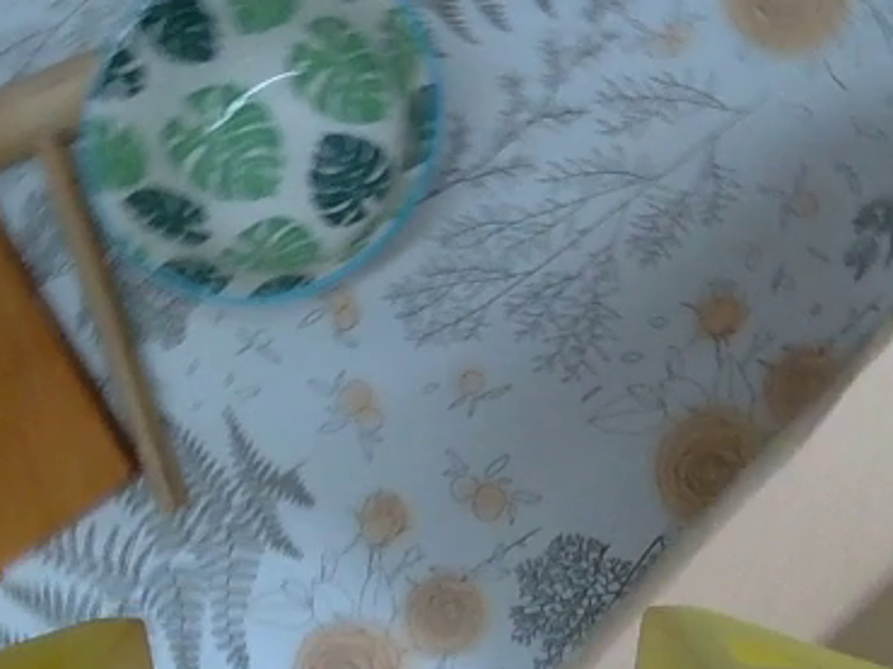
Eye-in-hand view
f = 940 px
If you stood behind the camera looking the way it points, which hand would be on the side of the bowl at column 254, row 121: right or left? left
Is it false that the bowl at column 254, row 121 sits right of the photo's centre? yes
